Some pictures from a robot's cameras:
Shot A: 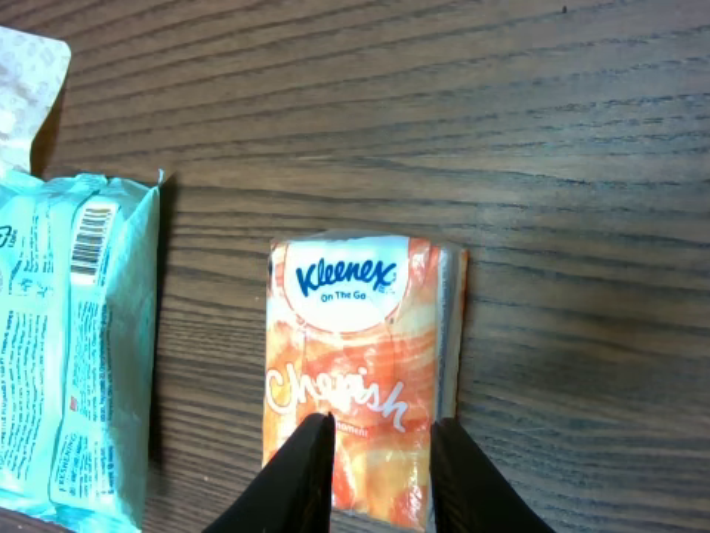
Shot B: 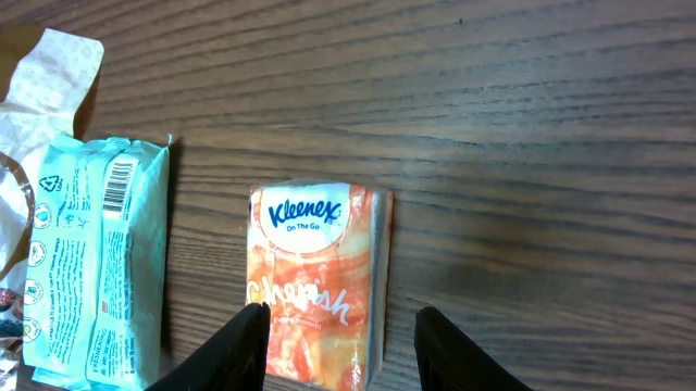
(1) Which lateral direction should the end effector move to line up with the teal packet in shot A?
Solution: Left.
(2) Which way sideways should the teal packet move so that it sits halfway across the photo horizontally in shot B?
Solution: Right.
